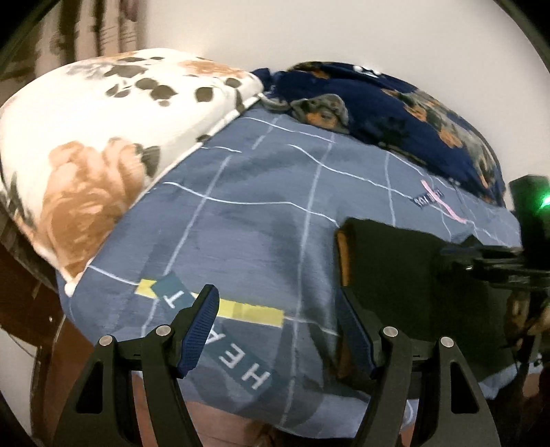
Give me the range from the camera to the point at (356, 282). I need it in mm. Just the number. 157
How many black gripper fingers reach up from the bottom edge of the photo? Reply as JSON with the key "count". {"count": 2}
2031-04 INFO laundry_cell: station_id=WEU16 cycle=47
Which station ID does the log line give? WEU16
Looking at this photo, is the blue bedspread at (248, 213) or the black pants at (412, 261) farther from where the picture was taken? blue bedspread
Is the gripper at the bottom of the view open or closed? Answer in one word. Open
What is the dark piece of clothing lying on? The blue bedspread
